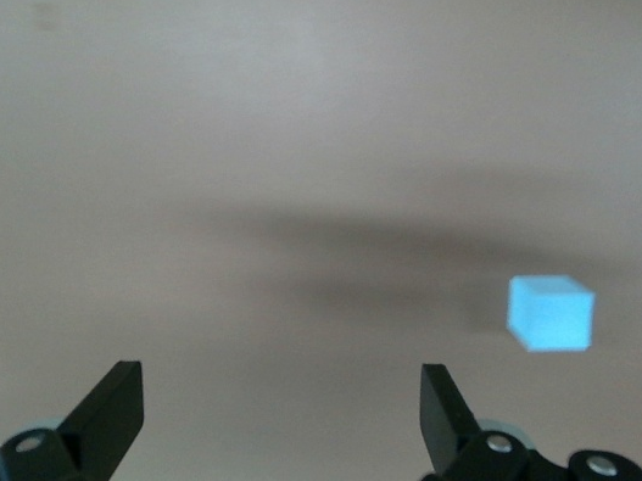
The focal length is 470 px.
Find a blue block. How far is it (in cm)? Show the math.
Position in the image: (551, 307)
Endpoints: (551, 275), (551, 351)
Apparent size = 351 - 275 = 76 px
Actual size ≈ 8.3 cm
Distance = focal length · actual size / apparent size = 470 · 8.3 / 76 = 51.3 cm
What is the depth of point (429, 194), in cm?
52.6
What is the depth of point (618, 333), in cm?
55.5
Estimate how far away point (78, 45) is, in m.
0.500
